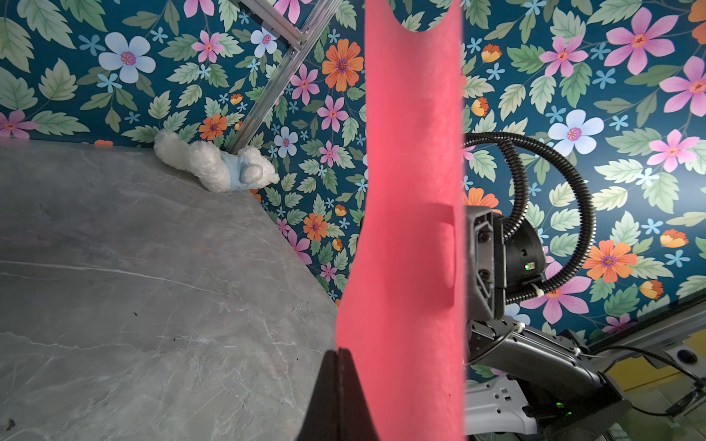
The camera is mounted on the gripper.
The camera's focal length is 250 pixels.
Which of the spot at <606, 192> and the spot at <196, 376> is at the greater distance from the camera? the spot at <606, 192>
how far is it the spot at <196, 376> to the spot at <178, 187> 39.4 cm
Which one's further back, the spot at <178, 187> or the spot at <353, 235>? the spot at <353, 235>
